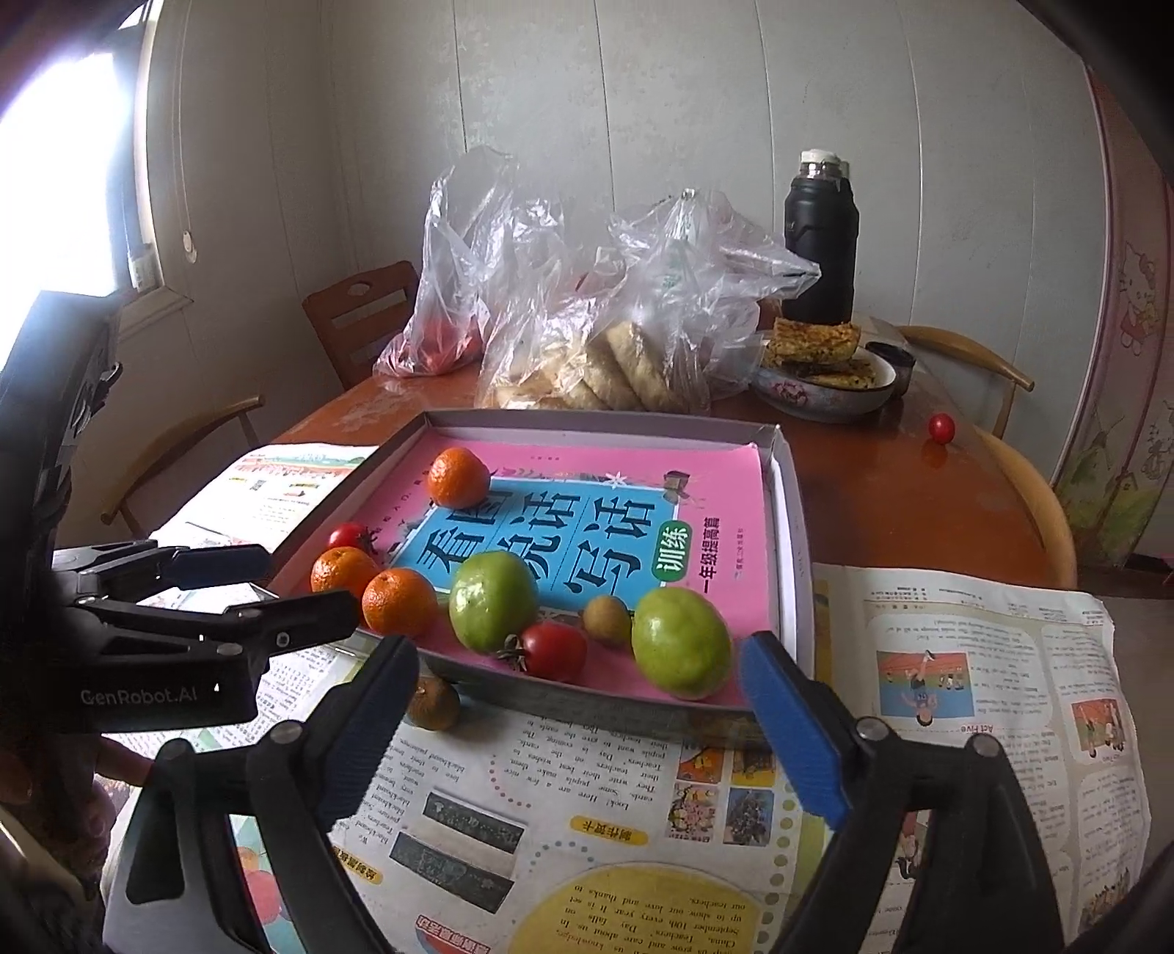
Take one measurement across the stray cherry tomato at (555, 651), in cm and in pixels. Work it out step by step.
True span: about 3.4 cm
Opposite edges: (506, 640), (584, 658)
Span in pixels = sqrt((584 - 506)^2 + (658 - 640)^2) = 80 px
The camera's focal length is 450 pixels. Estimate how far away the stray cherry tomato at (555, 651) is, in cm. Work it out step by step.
Depth = focal length * true span / span in pixels = 450 * 3.4 / 80 = 19.1 cm
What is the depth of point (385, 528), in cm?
29.9
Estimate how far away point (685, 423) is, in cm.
32.7
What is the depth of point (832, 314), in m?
0.47
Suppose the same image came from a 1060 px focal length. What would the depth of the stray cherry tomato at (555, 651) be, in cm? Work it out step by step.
Depth = focal length * true span / span in pixels = 1060 * 3.4 / 80 = 45.0 cm
